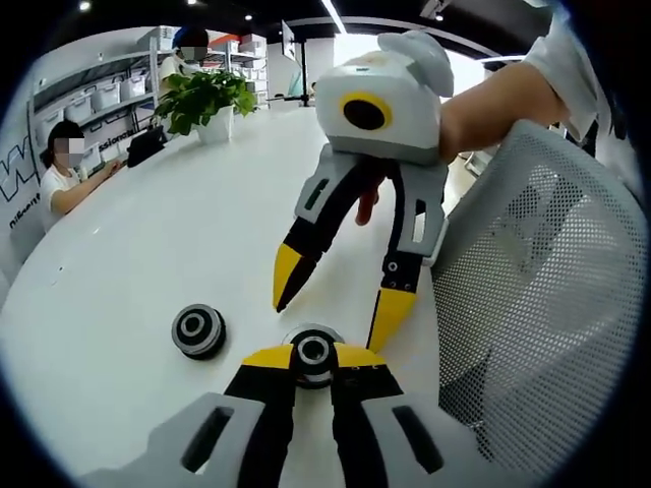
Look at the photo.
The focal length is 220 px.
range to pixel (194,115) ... 514 mm
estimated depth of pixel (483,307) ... 143 mm
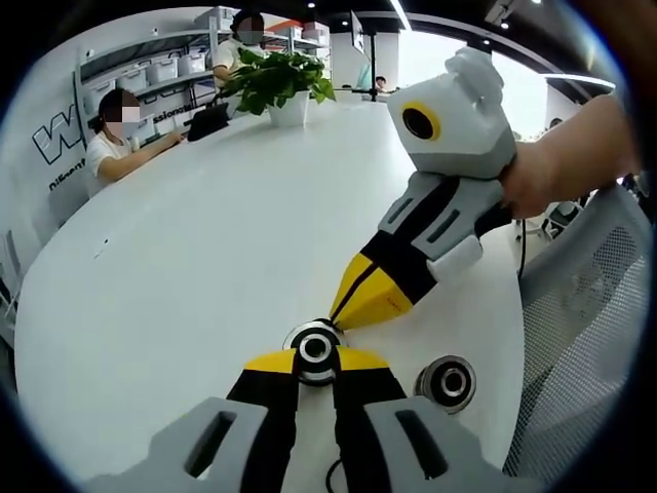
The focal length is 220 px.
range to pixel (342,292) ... 141 mm
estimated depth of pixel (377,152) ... 427 mm
